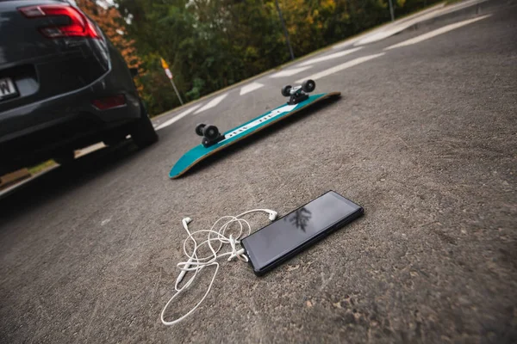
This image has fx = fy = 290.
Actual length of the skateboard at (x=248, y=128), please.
0.82 m
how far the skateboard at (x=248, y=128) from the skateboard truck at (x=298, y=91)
0.33 m
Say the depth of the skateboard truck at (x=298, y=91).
1.38 m
